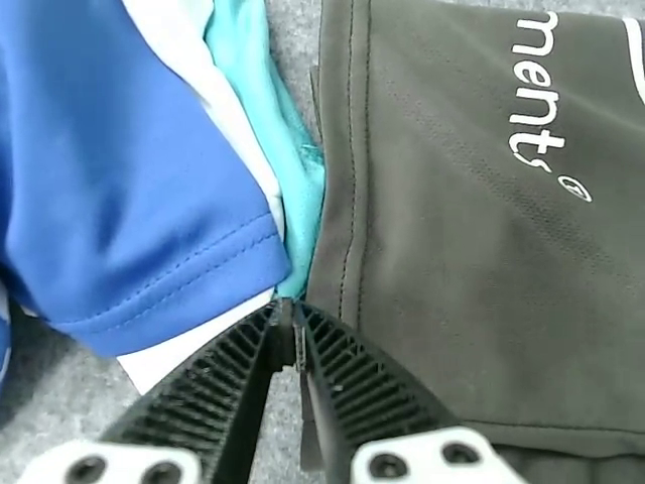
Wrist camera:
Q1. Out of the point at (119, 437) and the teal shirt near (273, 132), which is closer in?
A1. point at (119, 437)

